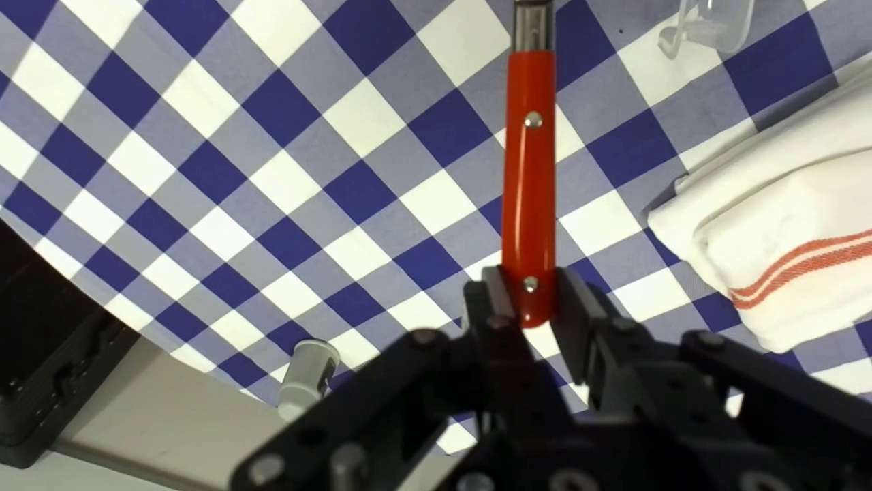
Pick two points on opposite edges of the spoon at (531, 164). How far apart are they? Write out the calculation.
True size ≈ 1.6 cm
Opposite edges: (504, 164), (555, 164)
Size in pixels = 555 - 504 = 51 px
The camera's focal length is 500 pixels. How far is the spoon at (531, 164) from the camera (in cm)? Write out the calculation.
Distance = focal length * true size / size in pixels = 500 * 1.6 / 51 = 15.7 cm
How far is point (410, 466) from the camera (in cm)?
11.1
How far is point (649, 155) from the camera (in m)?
0.32
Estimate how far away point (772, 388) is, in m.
0.10
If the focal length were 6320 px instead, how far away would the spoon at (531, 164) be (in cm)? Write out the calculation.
Distance = focal length * true size / size in pixels = 6320 * 1.6 / 51 = 198.3 cm
